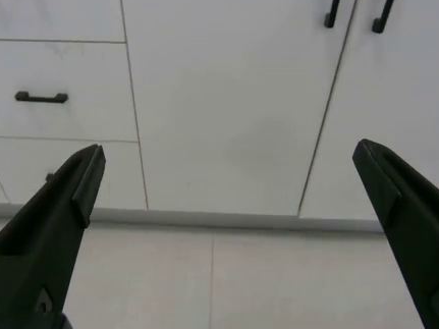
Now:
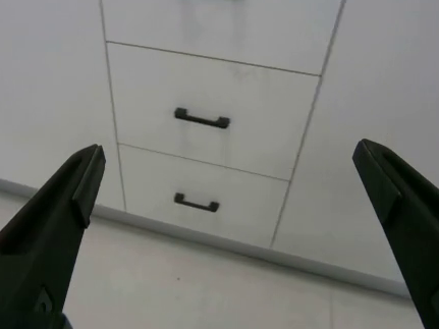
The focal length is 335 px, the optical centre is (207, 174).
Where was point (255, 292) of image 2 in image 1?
[144, 253]
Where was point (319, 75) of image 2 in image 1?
[124, 42]
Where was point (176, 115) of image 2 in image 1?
[19, 98]
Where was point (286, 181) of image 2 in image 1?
[136, 142]
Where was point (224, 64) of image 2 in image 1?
[43, 44]
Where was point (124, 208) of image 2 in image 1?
[7, 199]
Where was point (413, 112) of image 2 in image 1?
[208, 61]
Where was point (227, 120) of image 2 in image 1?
[65, 95]
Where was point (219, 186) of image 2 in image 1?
hidden
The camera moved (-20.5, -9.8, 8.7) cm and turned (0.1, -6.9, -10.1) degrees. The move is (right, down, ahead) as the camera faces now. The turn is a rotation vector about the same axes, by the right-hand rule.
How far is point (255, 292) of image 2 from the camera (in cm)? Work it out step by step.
Same point in image 1: (144, 253)
Lens distortion: small
Without the rotation = (144, 253) rotated by (-0.1, 6.9, 10.1) degrees = (172, 244)
Parallax in x = 172 - 255 = -83 px
Pixels from centre = 172 - 207 = -35 px
Depth = (focal length × move right - pixels from centre × move ahead) / parallax = (335 × (-20.5) - (-35) × 8.7) / (-83) = (-6867.5 - (-304.5)) / (-83) = -6563 / (-83) = 79.1 cm
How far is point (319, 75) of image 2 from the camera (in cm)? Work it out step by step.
Same point in image 1: (124, 42)
Lens distortion: small
Without the rotation = (124, 42) rotated by (-0.1, 6.9, 10.1) degrees = (189, 36)
Parallax in x = 189 - 319 = -130 px
Pixels from centre = 189 - 207 = -18 px
Depth = (focal length × move right - pixels from centre × move ahead) / parallax = (335 × (-20.5) - (-18) × 8.7) / (-130) = (-6867.5 - (-156.6)) / (-130) = -6710.9 / (-130) = 51.6 cm
